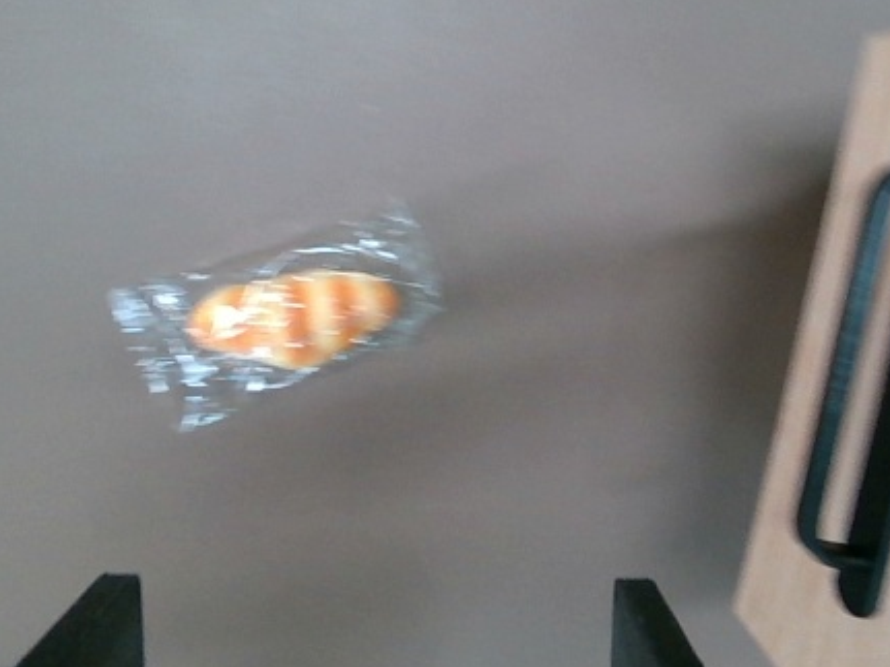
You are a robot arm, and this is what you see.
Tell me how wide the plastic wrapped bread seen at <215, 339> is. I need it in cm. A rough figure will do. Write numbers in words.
Nine centimetres.
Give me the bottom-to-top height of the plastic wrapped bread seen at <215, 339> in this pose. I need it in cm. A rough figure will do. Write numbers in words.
Three centimetres.
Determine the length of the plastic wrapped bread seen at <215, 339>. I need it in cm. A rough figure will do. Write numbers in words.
Twenty centimetres.
